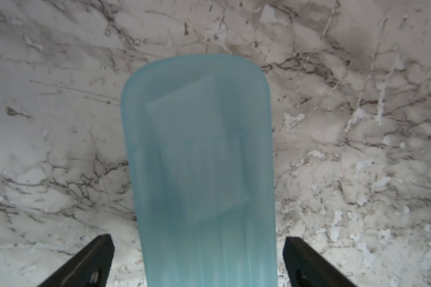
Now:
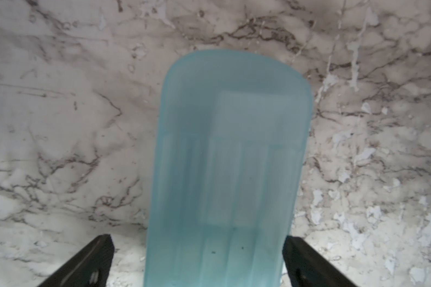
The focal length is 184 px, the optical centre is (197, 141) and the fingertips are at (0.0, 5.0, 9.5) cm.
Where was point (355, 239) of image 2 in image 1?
[367, 258]
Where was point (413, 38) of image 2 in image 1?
out of view
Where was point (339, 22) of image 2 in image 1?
[371, 64]
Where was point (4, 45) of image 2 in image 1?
[79, 53]
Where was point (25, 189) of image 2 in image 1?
[79, 186]
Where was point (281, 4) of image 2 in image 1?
[324, 43]
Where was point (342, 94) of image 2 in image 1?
[368, 127]
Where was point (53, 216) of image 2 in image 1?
[101, 214]
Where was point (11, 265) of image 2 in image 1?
[55, 256]
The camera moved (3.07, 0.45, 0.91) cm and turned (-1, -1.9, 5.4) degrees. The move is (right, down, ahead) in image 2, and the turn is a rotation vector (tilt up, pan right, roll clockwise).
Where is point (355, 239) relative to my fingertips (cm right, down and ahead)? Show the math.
Same point in image 1: (367, 258)
Lens distortion: small
Without the rotation = (367, 258) rotated by (1, 1.9, -5.4) degrees = (387, 240)
Parallax in x = 387 - 355 = 32 px
Pixels from centre = 387 - 197 = 190 px
Depth = (focal length * move right - pixels from centre * move ahead) / parallax = (184 * 3.07 - 190 * 0.91) / 32 = (564.88 - 172.9) / 32 = 391.98 / 32 = 12.2 cm
Right of the camera ≈ 10.5 cm
Down from the camera ≈ 6.1 cm
Offset = (right, down, depth) - fingertips = (10.5, 6.1, 12.2) - (0.0, 5.0, 9.5) = (10.5, 1.1, 2.7) cm
Between the fingers? no
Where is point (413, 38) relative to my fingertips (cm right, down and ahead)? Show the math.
Same point in image 1: out of view, so can't triangulate
Depth ≈ 11.3 cm
Right of the camera ≈ 13.3 cm
Down from the camera ≈ -5.9 cm
Offset = (right, down, depth) - fingertips = (13.3, -5.9, 11.3) - (0.0, 5.0, 9.5) = (13.3, -10.9, 1.8) cm
Between the fingers? no
